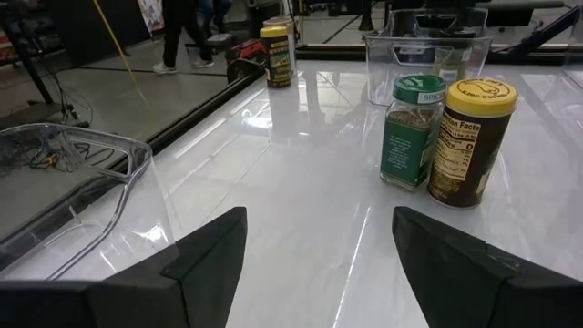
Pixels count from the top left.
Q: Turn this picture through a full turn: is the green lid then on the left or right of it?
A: Right
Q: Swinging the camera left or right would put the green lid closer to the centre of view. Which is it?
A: Right
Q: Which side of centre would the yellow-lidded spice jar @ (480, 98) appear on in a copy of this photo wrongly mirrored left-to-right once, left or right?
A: Left
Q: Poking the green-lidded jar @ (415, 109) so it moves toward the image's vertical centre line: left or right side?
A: Right
